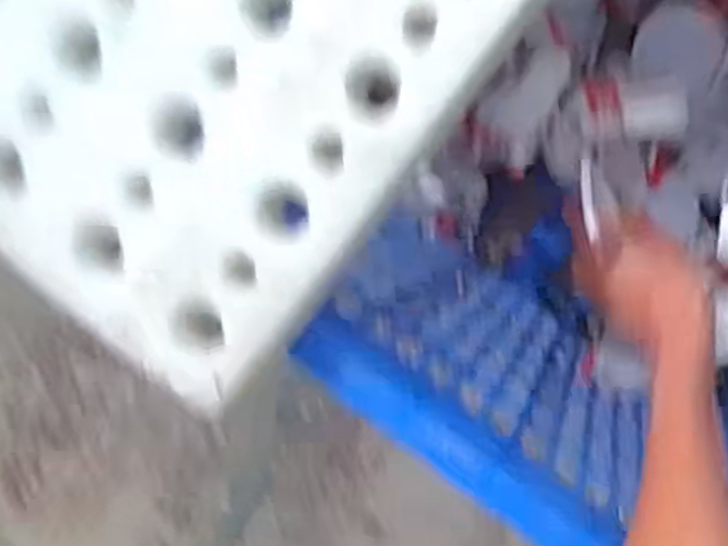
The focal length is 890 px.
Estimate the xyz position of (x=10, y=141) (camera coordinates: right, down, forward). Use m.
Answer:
(-0.163, -0.062, 0.441)

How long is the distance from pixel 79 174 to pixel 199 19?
9.3cm

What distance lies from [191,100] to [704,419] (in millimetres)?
289

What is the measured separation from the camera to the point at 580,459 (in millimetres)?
519

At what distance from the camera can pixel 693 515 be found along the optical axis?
381 mm

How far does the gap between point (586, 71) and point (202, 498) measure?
57.8 centimetres

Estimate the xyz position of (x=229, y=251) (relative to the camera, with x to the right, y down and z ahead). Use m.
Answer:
(-0.060, -0.010, 0.420)

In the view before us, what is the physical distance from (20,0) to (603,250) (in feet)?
1.05

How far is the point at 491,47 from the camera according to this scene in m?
0.38

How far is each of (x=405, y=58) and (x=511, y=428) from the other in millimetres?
221

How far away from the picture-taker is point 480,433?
18.01 inches

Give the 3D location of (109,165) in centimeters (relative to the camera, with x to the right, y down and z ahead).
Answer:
(-11.6, -5.0, 43.3)

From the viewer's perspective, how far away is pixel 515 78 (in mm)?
514

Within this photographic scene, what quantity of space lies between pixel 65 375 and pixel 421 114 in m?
0.72

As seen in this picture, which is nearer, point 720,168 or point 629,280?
point 629,280

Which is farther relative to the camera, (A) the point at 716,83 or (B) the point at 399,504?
(B) the point at 399,504

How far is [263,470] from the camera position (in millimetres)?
943

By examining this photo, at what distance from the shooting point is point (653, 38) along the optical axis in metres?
0.67

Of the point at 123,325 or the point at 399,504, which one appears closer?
the point at 123,325

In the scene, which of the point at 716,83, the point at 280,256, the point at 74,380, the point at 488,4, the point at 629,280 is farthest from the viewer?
the point at 74,380

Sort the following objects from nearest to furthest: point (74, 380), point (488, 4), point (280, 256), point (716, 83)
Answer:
point (488, 4)
point (280, 256)
point (716, 83)
point (74, 380)

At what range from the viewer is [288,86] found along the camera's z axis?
0.40 metres

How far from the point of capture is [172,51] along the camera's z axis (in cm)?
41.5
